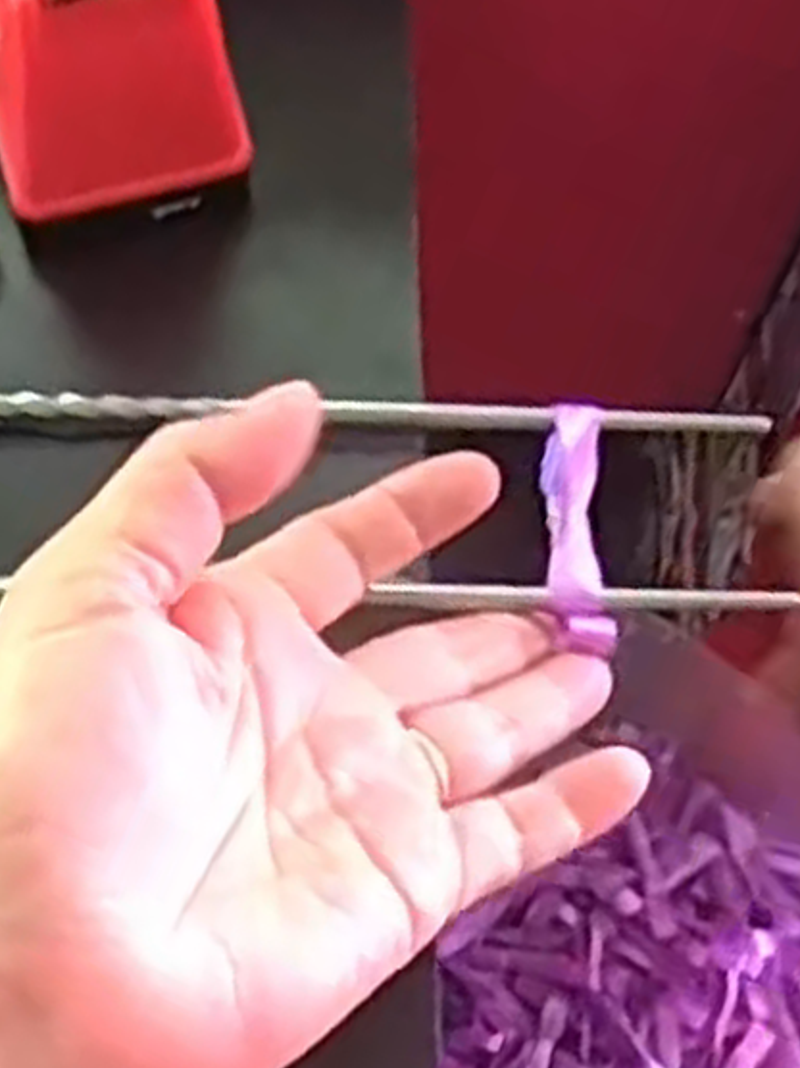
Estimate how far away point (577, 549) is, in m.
0.327
